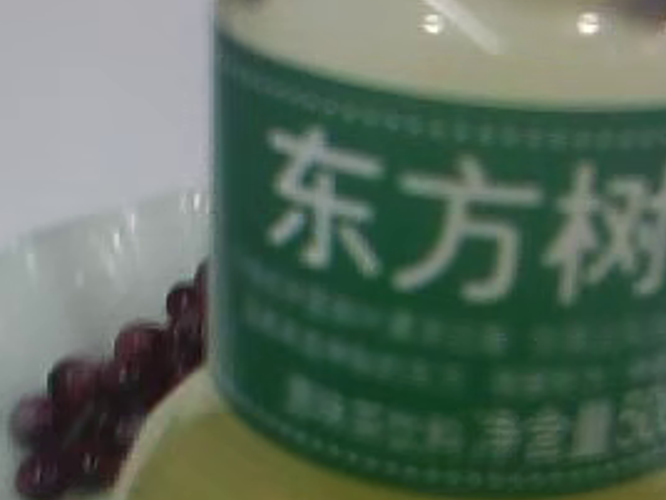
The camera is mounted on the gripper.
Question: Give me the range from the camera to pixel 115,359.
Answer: Around 0.458 metres

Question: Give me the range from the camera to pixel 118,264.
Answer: Around 0.499 metres

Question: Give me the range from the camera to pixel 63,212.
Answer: Around 0.596 metres

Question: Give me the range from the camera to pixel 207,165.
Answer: Around 0.641 metres

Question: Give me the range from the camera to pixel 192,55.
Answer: Around 0.740 metres

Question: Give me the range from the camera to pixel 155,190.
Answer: Around 0.617 metres

